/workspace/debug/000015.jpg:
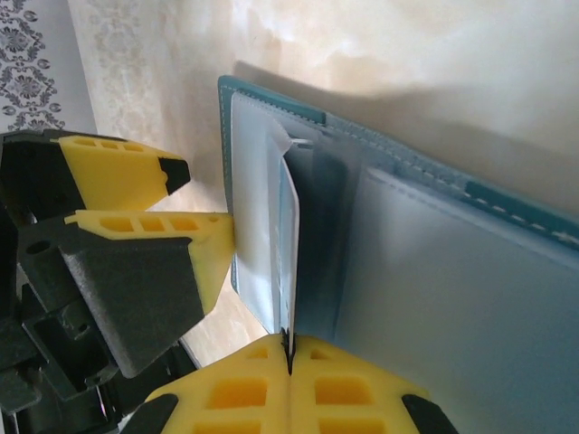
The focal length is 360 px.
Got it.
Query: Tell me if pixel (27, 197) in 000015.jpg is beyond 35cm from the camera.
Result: no
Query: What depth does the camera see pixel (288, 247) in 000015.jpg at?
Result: approx. 9.4cm
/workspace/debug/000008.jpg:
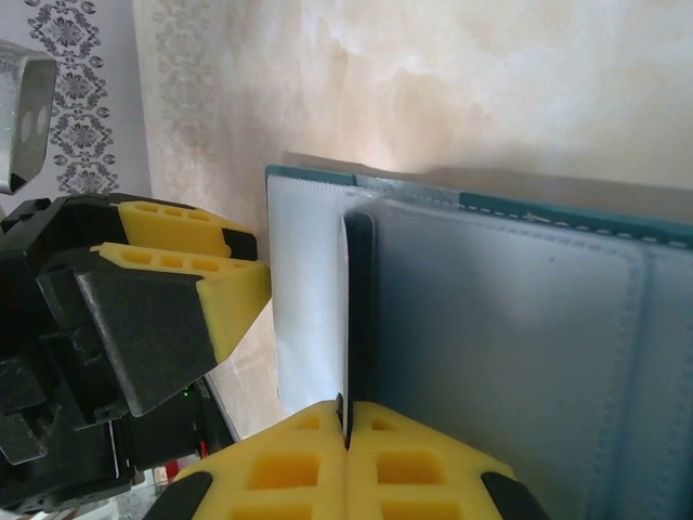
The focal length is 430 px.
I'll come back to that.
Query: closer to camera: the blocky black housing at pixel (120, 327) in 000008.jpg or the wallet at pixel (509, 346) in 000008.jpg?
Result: the wallet
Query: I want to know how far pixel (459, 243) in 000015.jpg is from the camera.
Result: approx. 7.2cm
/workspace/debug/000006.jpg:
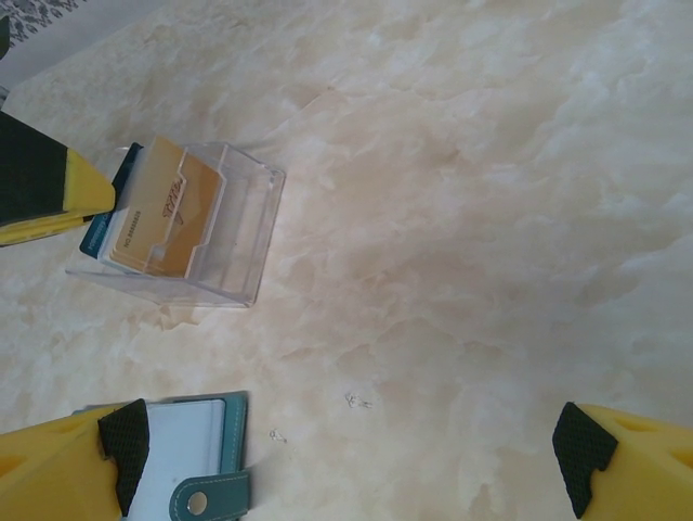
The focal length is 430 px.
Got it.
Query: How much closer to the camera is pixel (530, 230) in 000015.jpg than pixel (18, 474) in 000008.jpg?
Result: 23.3cm
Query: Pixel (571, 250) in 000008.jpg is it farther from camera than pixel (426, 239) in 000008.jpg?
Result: no
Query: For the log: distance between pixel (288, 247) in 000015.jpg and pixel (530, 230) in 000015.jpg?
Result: approx. 5.4cm
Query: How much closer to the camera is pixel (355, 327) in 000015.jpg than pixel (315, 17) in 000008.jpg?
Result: 2.5cm
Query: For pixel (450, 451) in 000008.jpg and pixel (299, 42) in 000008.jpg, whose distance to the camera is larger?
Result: pixel (299, 42) in 000008.jpg
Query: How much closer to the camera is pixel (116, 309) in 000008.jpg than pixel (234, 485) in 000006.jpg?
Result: 8.4cm
